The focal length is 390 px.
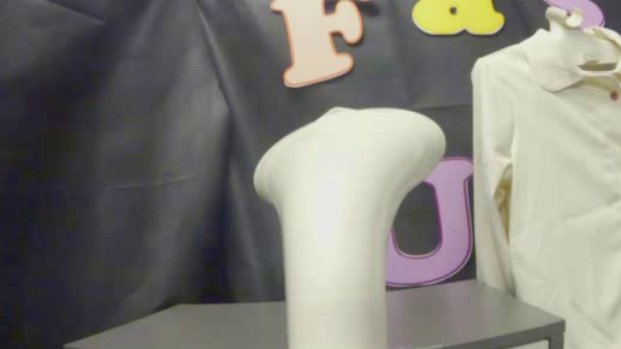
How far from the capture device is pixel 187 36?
36.06 inches

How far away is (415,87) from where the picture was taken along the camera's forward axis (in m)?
0.870

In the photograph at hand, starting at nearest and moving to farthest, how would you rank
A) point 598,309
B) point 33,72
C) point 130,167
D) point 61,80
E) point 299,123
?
point 598,309
point 33,72
point 61,80
point 130,167
point 299,123

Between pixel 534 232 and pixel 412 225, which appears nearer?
pixel 534 232

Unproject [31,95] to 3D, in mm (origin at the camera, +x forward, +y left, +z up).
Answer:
(513, 455, 153)

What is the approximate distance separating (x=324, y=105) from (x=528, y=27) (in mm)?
604

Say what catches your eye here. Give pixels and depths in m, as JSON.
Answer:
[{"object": "cream button-up shirt", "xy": [605, 205], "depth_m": 0.424}, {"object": "grey table", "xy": [456, 319], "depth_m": 0.366}, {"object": "cream garment steamer", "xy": [342, 312], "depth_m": 0.121}]

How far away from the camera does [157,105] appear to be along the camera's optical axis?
2.543 feet

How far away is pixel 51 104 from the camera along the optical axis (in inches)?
21.74

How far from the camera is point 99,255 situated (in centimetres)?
58.5

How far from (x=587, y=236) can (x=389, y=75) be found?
0.617 metres

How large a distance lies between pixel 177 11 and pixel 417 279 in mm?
951

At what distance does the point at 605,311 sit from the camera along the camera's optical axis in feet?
1.239

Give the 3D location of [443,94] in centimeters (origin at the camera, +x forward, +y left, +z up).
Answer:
(85.6, -30.2, 21.5)

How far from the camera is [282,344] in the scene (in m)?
0.357

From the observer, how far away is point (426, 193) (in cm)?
81.6

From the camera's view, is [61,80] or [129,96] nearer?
[61,80]

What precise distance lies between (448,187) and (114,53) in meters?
0.759
